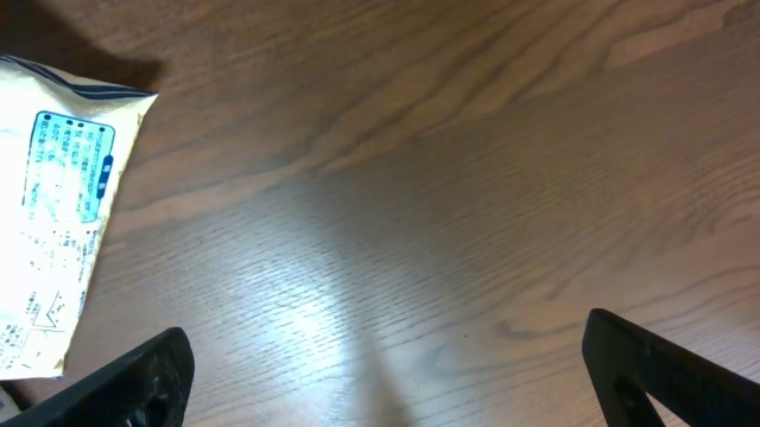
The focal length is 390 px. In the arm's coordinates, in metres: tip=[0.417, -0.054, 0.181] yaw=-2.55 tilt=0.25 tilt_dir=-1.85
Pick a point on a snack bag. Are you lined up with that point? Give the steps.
Snack bag: at (59, 224)
Spot straight below the gripper: (327, 191)
Error right in the picture ≈ -0.151 m
Error up in the picture ≈ -0.007 m
Picture right, in the arm's axes = (cos(yaw), sin(yaw)) = (cos(-2.55), sin(-2.55)) = (-0.830, -0.558)
Picture up, in the arm's axes = (-sin(yaw), cos(yaw)) = (0.558, -0.830)
Move = error right · picture right + error up · picture up = -0.151 · (-0.830, -0.558) + (-0.007) · (0.558, -0.830) = (0.121, 0.090) m
Goal = tip + move = (0.417, -0.054) + (0.121, 0.090) = (0.538, 0.036) m
Distance to move = √(0.121² + 0.090²) = 0.151 m
Lined up (within 0.02 m)? 0.151 ≥ 0.02, so no
